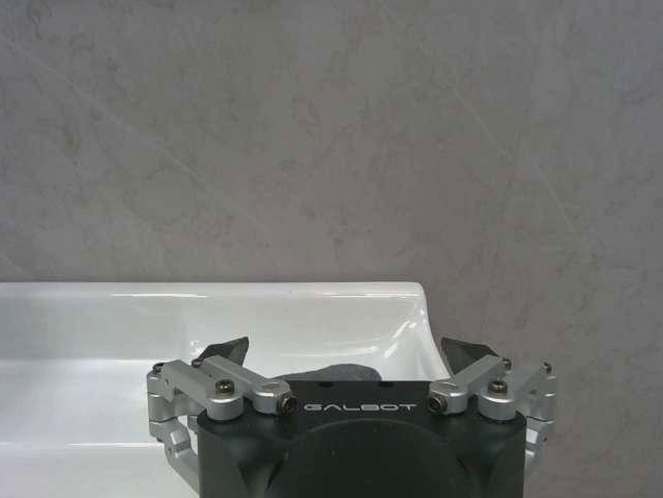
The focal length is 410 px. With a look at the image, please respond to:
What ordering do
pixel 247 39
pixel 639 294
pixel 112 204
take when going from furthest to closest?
1. pixel 639 294
2. pixel 112 204
3. pixel 247 39

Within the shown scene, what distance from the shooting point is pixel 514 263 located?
398 mm

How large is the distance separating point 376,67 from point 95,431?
13.97 inches

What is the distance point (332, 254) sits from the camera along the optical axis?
14.85 inches

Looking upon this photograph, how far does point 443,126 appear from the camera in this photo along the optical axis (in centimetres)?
33.9

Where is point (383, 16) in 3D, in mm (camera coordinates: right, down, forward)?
(39, -174, 303)

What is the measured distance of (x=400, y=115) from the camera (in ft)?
1.092

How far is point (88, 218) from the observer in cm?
34.4

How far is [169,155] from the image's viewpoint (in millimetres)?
329

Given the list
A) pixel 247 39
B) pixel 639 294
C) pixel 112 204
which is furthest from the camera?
pixel 639 294

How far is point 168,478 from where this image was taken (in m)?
0.280

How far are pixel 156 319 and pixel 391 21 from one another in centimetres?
31.4

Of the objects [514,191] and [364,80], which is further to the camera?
[514,191]

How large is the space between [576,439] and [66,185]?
0.628m

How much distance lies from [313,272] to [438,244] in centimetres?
12.0

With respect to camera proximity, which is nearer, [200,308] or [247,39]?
[247,39]

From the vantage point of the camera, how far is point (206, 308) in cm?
36.1

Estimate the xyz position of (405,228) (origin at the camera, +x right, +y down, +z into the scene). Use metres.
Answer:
(0.068, -0.019, 0.374)

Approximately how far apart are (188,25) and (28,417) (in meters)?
0.323

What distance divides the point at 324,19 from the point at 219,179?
5.86 inches

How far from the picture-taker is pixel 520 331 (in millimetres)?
433

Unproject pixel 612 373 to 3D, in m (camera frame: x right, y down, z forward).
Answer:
(0.325, 0.144, 0.468)

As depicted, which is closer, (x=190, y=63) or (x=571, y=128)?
(x=190, y=63)
